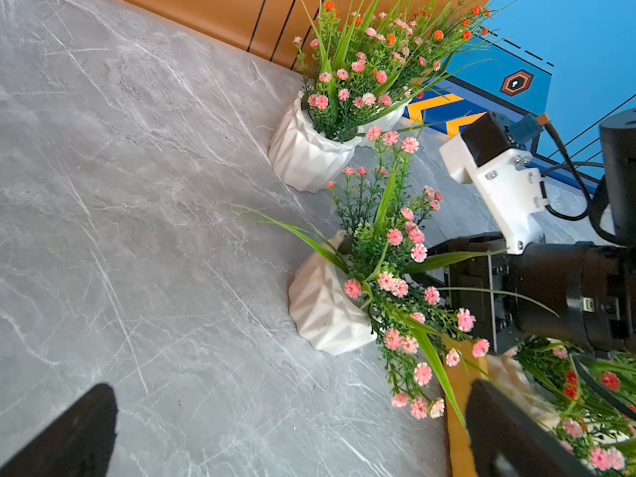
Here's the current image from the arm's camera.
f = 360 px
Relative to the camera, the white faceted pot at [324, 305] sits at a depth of 31 cm.
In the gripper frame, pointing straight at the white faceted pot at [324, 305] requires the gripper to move down.
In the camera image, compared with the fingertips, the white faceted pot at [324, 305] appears higher.
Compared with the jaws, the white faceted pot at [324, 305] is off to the right.
